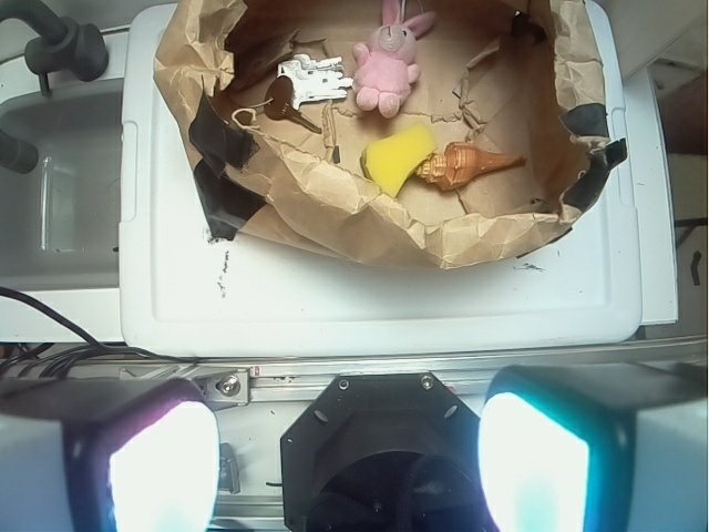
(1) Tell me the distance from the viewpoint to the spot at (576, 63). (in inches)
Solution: Roughly 7.3 inches
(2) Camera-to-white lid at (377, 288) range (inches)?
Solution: Roughly 10.8 inches
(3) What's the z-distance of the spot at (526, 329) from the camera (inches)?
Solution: Roughly 10.6 inches
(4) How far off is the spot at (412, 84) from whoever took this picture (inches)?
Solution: Roughly 11.2 inches
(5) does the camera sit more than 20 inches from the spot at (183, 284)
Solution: No
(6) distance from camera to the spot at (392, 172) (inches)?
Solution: Roughly 10.3 inches
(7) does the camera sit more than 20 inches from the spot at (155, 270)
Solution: No
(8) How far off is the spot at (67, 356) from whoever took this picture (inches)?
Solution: Roughly 11.5 inches
